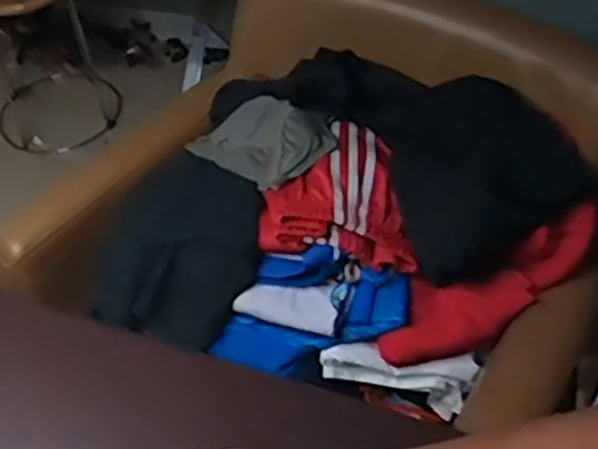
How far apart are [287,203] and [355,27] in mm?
307

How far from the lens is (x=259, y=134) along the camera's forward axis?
978 millimetres

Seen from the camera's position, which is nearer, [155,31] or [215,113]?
[215,113]

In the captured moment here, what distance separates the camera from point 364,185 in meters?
0.92

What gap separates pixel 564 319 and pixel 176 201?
0.46 m

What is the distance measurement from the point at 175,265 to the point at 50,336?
0.759 feet

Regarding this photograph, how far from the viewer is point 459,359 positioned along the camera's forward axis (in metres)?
0.92

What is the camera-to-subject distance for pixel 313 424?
2.011ft

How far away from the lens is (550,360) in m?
0.91

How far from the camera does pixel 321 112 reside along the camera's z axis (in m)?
1.02

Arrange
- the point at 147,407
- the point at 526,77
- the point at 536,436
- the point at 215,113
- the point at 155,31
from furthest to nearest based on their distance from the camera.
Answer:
the point at 155,31
the point at 215,113
the point at 526,77
the point at 147,407
the point at 536,436

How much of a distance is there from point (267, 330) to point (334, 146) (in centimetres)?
23.2

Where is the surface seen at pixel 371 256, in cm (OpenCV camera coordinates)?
(7.9, 3.6, 90.0)

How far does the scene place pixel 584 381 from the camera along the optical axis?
82.5cm

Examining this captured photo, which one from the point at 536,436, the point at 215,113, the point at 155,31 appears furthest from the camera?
the point at 155,31

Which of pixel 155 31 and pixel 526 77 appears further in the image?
pixel 155 31

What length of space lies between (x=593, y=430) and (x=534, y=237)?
0.47 metres

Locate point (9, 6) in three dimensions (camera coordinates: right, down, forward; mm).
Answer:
(-650, -491, 1692)

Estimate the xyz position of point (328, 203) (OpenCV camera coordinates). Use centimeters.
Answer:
(3.2, -2.4, 89.6)

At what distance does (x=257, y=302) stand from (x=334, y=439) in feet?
1.11

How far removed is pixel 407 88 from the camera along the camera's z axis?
3.414 feet

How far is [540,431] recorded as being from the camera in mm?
483
